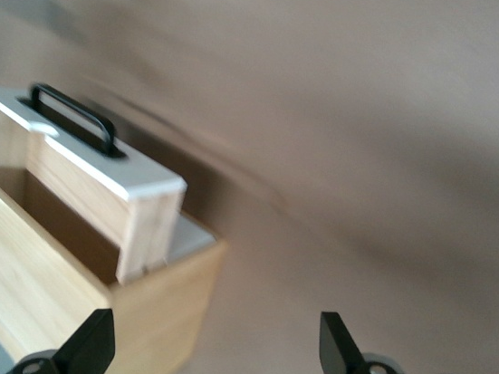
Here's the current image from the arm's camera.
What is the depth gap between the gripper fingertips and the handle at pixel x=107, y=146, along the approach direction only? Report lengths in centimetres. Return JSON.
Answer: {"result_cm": 24.1}
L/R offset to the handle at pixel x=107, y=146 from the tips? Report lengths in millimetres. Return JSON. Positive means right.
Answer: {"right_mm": -139}
